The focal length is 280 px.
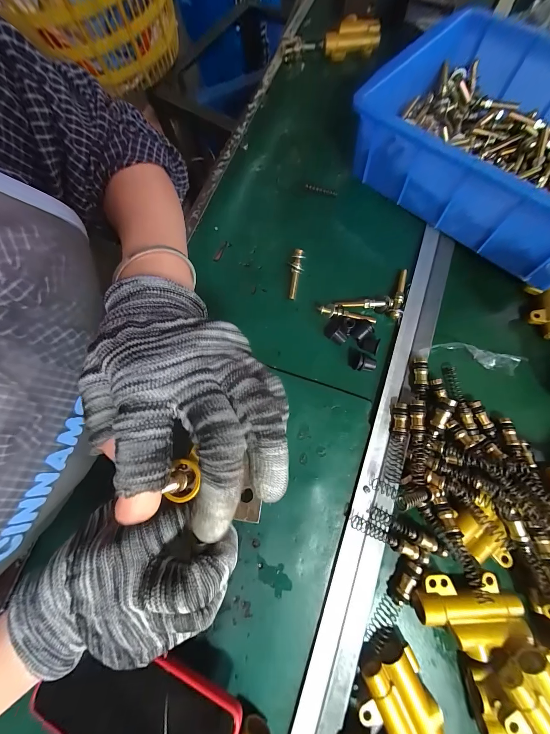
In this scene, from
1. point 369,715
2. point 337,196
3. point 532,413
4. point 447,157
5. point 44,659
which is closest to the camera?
point 44,659

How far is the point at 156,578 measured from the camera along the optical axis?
0.464 feet

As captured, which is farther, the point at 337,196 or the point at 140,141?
the point at 337,196

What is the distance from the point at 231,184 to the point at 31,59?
241mm

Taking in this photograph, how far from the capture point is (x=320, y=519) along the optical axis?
0.854 feet

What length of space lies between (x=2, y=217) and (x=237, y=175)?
316 millimetres

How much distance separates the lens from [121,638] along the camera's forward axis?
0.466 feet

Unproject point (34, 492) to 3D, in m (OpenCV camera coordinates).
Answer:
(-0.157, 0.082, 0.181)

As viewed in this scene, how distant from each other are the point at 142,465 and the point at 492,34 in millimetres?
576

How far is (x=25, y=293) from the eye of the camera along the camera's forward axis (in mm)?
148

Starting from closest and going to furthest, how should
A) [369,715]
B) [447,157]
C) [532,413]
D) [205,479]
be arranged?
[205,479] < [369,715] < [447,157] < [532,413]

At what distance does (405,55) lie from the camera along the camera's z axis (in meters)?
0.308

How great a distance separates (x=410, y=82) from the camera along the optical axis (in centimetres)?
33.9

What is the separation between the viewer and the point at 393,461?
271mm

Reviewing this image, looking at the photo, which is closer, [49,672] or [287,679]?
[49,672]

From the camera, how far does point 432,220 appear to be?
0.335m

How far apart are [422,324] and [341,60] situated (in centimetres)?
46.0

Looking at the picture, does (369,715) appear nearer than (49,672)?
No

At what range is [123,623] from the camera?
0.141m

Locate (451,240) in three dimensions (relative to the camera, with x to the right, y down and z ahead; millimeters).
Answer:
(214, -154, 336)

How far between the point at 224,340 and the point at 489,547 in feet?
0.954

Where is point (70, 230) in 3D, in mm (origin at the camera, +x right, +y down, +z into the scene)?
(-125, -84, 169)

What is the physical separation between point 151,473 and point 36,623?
0.143 m
